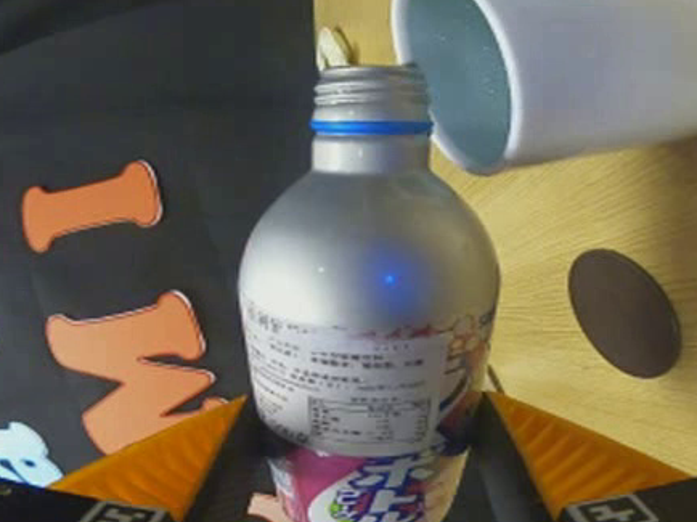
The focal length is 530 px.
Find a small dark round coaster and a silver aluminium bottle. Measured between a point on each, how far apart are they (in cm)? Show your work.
Small dark round coaster: pixel (627, 314), depth ~ 20.3 cm
Silver aluminium bottle: pixel (370, 277), depth ~ 10.1 cm
Offset across the image ~ 12.2 cm
Depth offset = 20.3 - 10.1 = 10.2 cm
Straight-line distance = sqrt(offset across the image**2 + depth offset**2) = sqrt(12.2**2 + 10.2**2) = 15.9 cm
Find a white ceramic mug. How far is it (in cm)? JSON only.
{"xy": [590, 52], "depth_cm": 8.7}
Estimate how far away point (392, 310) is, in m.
0.101
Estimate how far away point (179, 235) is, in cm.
74.2
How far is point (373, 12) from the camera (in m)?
0.397
